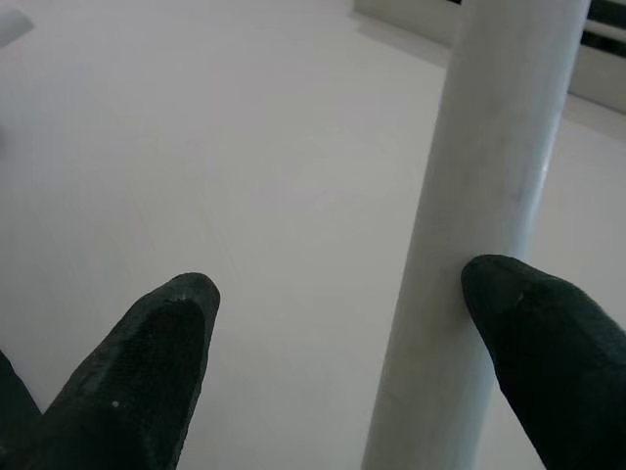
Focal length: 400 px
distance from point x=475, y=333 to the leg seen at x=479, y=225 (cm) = 2.6
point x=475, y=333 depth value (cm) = 9.6
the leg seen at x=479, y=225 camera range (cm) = 9.7
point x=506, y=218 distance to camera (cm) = 9.5
